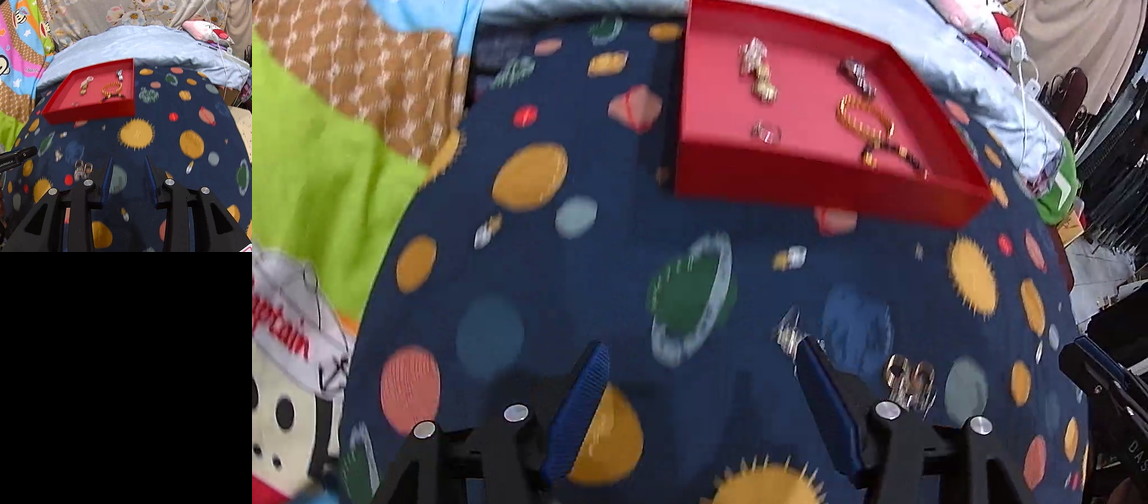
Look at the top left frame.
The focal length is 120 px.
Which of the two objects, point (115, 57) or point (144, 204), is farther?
point (115, 57)

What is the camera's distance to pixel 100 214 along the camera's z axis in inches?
5.76

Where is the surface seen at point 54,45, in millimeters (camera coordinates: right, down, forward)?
(-676, -768, 798)

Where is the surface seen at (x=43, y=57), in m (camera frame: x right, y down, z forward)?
(-0.566, -0.473, 0.574)

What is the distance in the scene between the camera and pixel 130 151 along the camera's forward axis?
208 millimetres

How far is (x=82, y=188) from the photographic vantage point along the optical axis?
6.8 cm

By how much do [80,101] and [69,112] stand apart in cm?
9.3

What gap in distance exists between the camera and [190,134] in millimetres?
207

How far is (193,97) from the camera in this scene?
271mm

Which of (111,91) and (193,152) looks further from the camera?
(111,91)

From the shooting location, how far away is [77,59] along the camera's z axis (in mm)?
531

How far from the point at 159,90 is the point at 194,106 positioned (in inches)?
4.05

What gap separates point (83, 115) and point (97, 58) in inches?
13.77

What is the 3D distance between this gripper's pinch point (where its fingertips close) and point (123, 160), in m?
0.075

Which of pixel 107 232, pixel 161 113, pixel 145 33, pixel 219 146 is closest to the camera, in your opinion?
pixel 107 232

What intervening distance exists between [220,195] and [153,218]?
116 millimetres

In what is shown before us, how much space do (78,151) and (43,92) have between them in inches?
20.33

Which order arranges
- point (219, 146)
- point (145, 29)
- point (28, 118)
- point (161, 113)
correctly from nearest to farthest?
point (219, 146) → point (161, 113) → point (28, 118) → point (145, 29)

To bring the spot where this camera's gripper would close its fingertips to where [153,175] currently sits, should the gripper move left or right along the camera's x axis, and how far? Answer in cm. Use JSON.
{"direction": "right", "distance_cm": 1.7}

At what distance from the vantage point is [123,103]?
8.89 inches

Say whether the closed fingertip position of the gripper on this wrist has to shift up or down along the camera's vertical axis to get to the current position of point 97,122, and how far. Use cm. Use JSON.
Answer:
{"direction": "up", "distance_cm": 5.0}

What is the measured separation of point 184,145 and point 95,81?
348 millimetres

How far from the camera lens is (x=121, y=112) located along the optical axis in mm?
246

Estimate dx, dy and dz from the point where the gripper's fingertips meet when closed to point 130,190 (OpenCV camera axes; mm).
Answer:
(2, 58, 38)

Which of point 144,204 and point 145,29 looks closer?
point 144,204

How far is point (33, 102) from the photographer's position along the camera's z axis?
0.431m

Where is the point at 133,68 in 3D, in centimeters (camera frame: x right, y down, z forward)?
(2.0, -15.8, 30.3)
